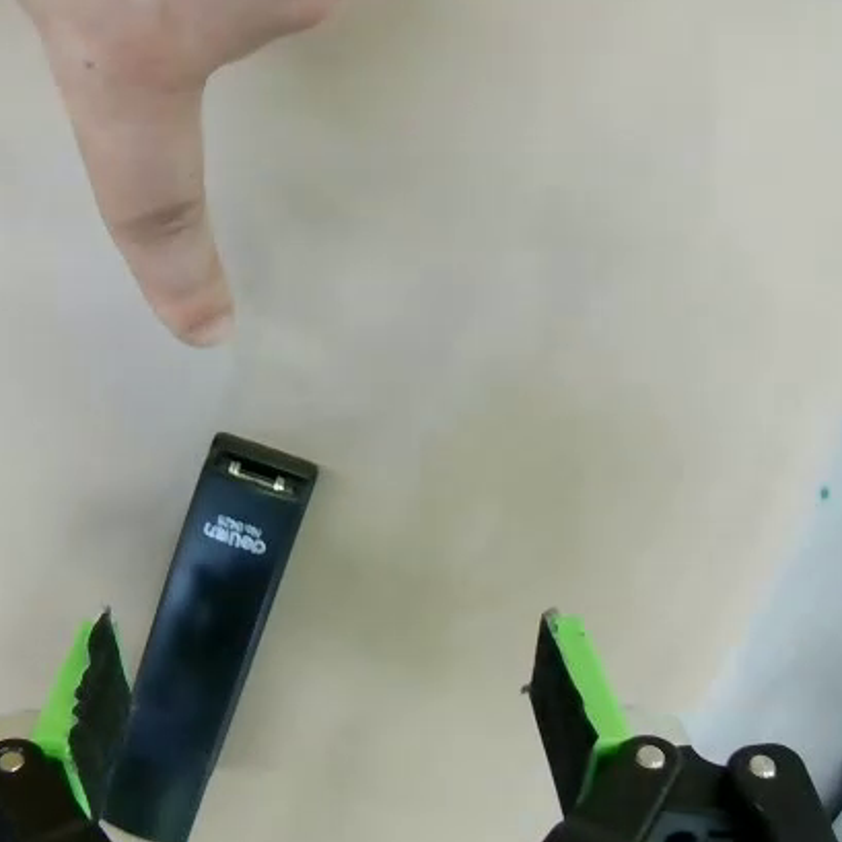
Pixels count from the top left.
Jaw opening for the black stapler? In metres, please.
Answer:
0.03 meters
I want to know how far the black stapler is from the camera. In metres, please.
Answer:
0.19 meters
